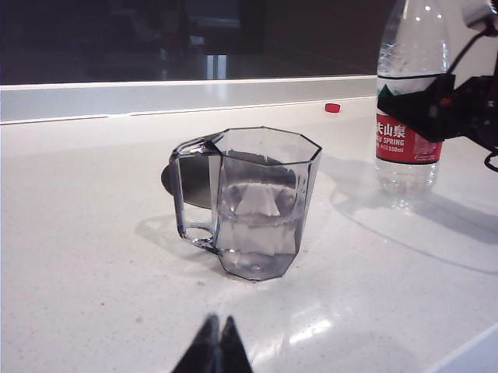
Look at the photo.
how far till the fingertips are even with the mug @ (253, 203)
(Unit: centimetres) 14.3 centimetres.
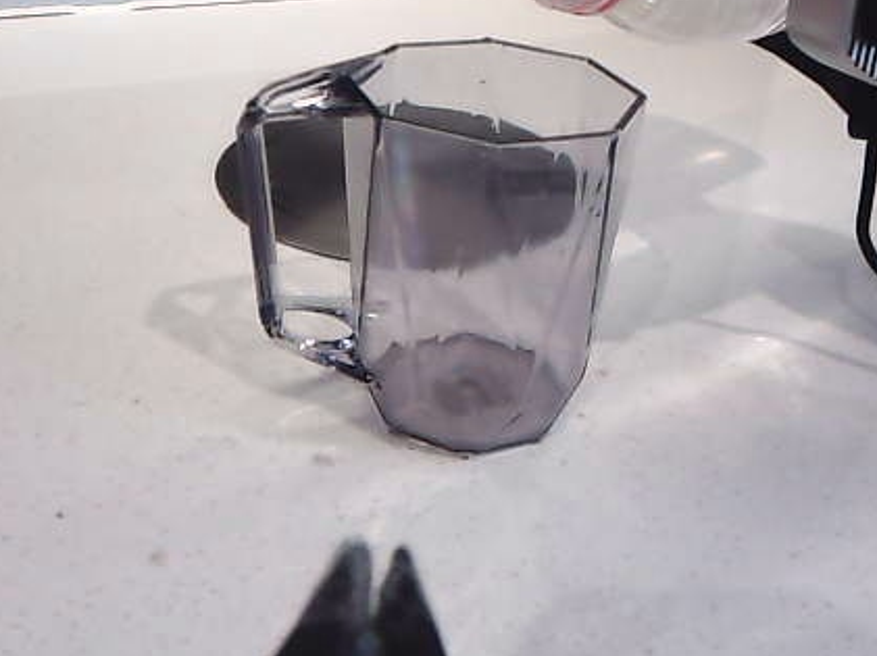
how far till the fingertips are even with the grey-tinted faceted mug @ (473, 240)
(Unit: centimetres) 14.3 centimetres.
